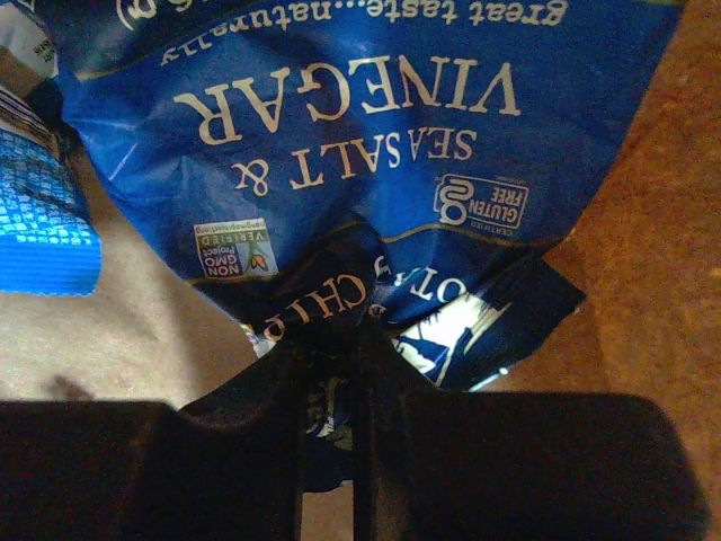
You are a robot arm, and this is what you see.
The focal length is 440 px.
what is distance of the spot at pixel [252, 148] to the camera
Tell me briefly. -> Looks like 10.6 cm.
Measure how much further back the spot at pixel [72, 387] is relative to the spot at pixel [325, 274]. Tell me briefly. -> I'd say 2.6 cm.
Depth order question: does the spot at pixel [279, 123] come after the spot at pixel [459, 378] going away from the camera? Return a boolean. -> false
